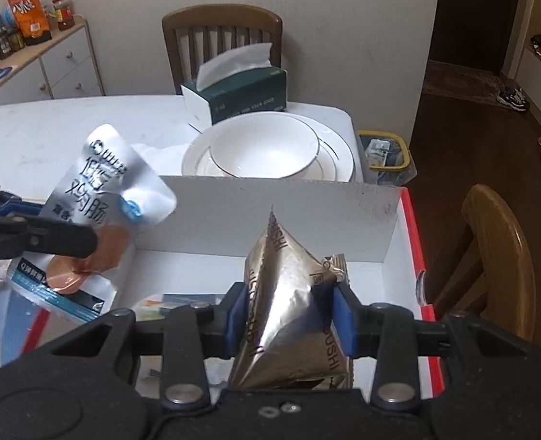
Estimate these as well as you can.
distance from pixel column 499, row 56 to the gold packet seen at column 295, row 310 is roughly 317.7 centimeters
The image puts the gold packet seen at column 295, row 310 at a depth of 12.5 centimeters.
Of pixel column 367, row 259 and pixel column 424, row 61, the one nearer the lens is pixel column 367, row 259.
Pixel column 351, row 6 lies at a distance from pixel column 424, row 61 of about 32.5 centimeters.
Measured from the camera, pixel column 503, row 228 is 36.4 centimeters away.
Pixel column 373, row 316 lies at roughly 10.0 centimeters from the camera.
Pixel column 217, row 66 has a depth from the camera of 49.2 centimeters.
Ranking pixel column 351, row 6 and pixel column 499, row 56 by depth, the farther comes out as pixel column 499, row 56.
